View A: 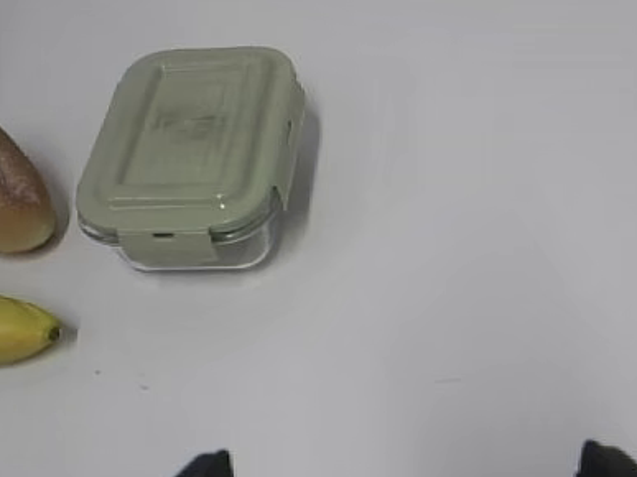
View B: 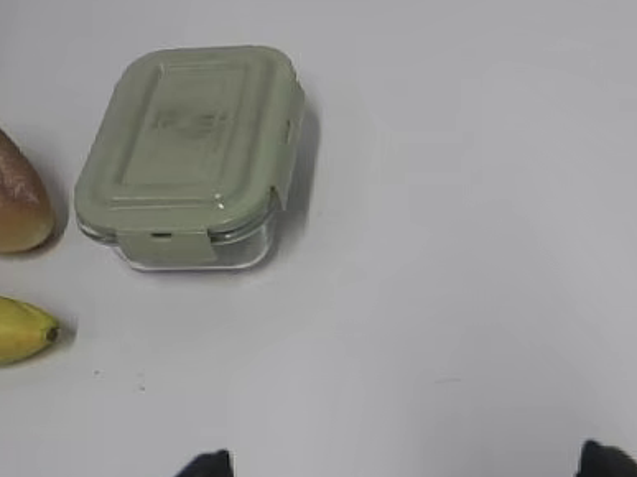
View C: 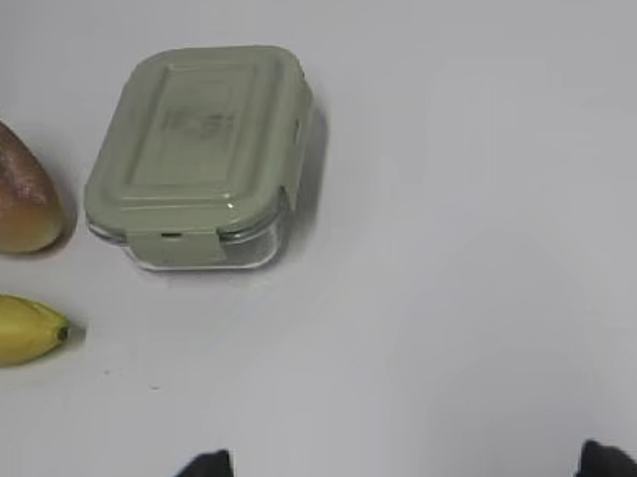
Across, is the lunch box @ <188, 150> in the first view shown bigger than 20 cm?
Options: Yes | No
No

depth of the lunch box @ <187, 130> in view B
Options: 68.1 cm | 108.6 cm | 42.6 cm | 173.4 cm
42.6 cm

